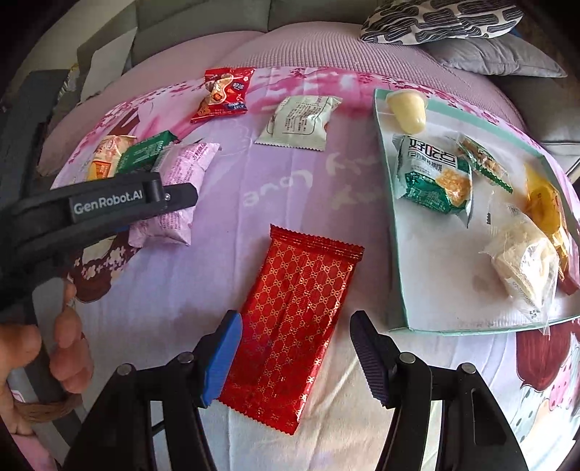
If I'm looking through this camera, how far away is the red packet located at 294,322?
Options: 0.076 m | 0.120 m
0.120 m
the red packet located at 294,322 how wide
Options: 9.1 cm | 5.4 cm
5.4 cm
